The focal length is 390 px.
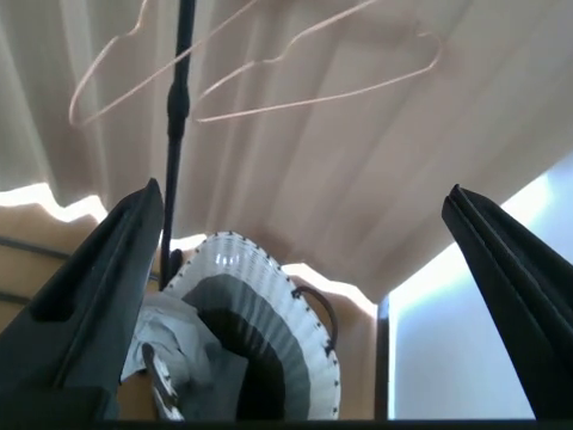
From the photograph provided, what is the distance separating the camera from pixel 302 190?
1066mm

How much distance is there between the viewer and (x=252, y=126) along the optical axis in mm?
913

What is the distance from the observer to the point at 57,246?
1.151 meters

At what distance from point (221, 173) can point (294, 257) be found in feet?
1.443

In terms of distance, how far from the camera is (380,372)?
1.212 m

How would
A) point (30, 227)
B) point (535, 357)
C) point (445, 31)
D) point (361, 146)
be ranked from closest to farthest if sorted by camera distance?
point (535, 357) < point (445, 31) < point (361, 146) < point (30, 227)

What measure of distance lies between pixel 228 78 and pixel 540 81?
2.037 ft

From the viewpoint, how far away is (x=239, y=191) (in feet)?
3.613

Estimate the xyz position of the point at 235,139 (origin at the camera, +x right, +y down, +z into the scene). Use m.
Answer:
(-0.124, -0.187, 0.954)

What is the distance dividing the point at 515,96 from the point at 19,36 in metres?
1.019

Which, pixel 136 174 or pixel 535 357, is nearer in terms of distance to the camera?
pixel 535 357

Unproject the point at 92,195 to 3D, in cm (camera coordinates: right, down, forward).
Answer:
(-61.1, -6.2, 120.7)

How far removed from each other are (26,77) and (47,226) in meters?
0.501

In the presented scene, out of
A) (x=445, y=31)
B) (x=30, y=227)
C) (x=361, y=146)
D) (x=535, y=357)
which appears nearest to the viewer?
(x=535, y=357)

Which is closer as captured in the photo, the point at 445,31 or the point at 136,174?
the point at 445,31

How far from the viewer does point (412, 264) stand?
1227mm

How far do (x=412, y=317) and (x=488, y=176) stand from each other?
1.522ft

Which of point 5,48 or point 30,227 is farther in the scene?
point 30,227

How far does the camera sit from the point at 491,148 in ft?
2.964

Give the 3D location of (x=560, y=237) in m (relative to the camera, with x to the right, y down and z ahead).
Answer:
(0.544, 0.044, 0.774)

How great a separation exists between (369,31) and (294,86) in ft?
0.603

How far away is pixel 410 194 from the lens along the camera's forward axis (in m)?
1.042

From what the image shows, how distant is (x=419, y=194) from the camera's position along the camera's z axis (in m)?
1.045
